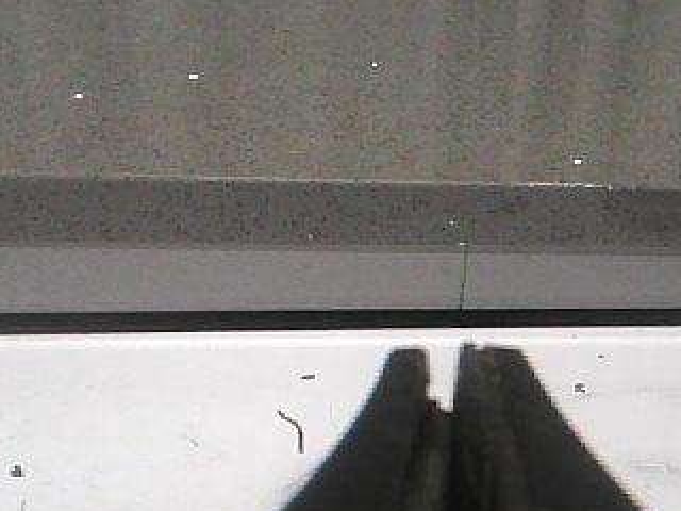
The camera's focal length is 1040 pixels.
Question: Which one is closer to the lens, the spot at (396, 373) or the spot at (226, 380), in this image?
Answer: spot at (396, 373)

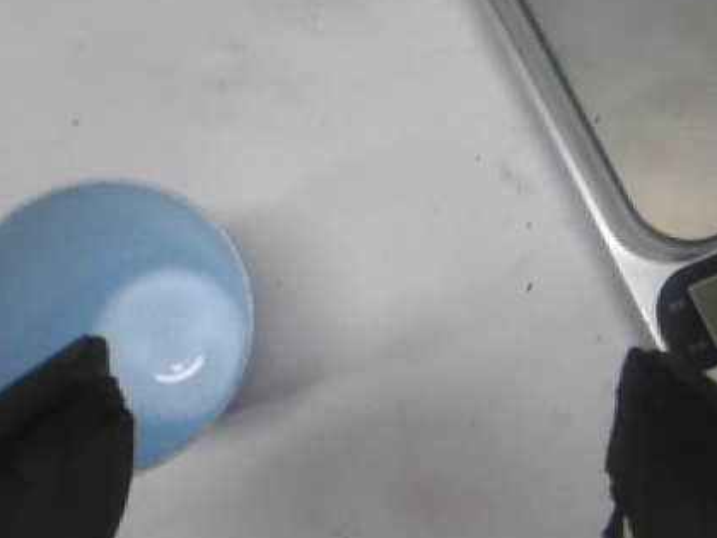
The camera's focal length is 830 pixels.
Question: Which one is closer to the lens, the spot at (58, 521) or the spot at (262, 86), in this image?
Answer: spot at (58, 521)

